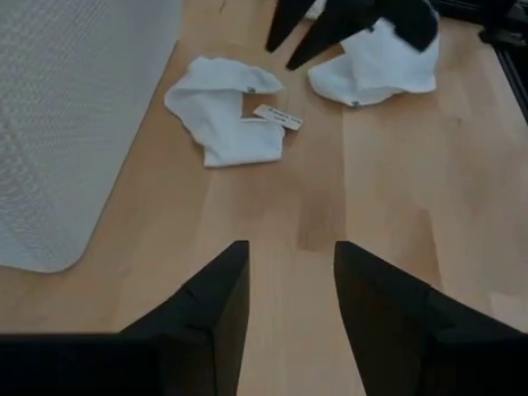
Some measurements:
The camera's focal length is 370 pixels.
For this image, determine the depth of the fabric at (x=240, y=140).

352mm

Follow the gripper's pointing line: does it get within 20mm of the fabric at (x=240, y=140)? True or false?

false

